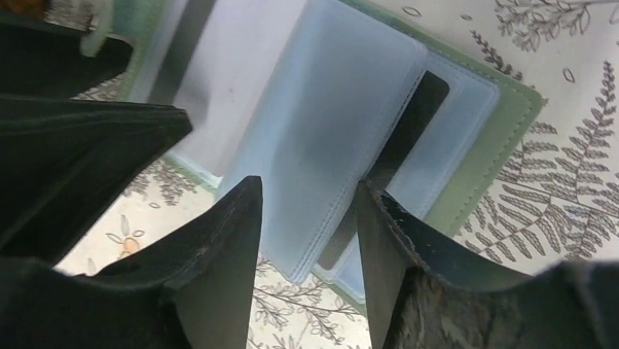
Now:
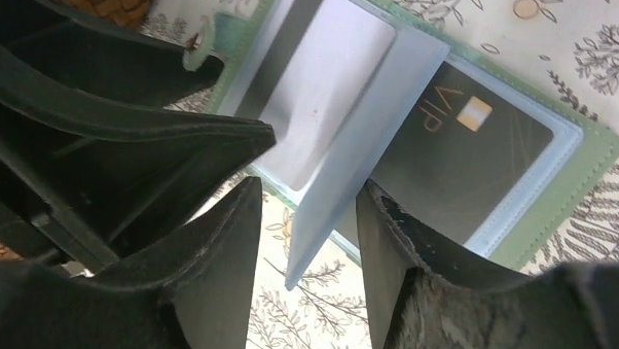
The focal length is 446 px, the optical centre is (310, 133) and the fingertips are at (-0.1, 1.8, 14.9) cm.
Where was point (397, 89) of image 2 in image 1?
[315, 61]
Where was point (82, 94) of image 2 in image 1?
out of view
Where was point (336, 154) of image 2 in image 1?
[258, 134]
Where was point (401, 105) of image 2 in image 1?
[322, 78]
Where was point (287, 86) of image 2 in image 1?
[201, 67]
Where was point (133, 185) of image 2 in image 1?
[21, 186]
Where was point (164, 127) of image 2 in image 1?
[47, 117]
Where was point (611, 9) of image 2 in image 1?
out of view
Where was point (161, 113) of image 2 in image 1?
[45, 102]
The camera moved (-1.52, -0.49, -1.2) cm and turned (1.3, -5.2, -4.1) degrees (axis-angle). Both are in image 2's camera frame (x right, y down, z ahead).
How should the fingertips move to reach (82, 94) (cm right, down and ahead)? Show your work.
Match in image 1: out of view, so can't triangulate
Estimated depth: about 13.1 cm
Right of the camera = (x - centre x) * depth / focal length = (82 - 310) * 13.1 / 446 = -6.7 cm
Down from the camera = (y - centre y) * depth / focal length = (94 - 133) * 13.1 / 446 = -1.1 cm
Offset = (right, down, depth) - fingertips = (-6.7, -1.1, 13.1) - (-0.1, 1.8, 14.9) = (-6.6, -2.9, -1.8) cm
If I closed now, would that point be between the fingertips? no
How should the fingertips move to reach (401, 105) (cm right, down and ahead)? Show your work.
Match in image 1: (322, 78)
Lens distortion: small
Corrected for the turn = (322, 78) rotated by (-1.3, 5.2, 4.1) degrees = (366, 90)
Shift in x = 366 - 401 = -35 px
Pixels from centre = 366 - 310 = 56 px
Depth = (focal length * move right - pixels from centre * move ahead) / shift = (446 * (-1.52) - 56 * (-1.2)) / (-35) = (-677.92 - (-67.2)) / (-35) = -610.72 / (-35) = 17.4 cm
Right of the camera = (x - centre x) * depth / focal length = (401 - 310) * 17.4 / 446 = 3.6 cm
Down from the camera = (y - centre y) * depth / focal length = (105 - 133) * 17.4 / 446 = -1.1 cm
Offset = (right, down, depth) - fingertips = (3.6, -1.1, 17.4) - (-0.1, 1.8, 14.9) = (3.7, -2.9, 2.5) cm
If I closed now, would that point be between the fingertips? no
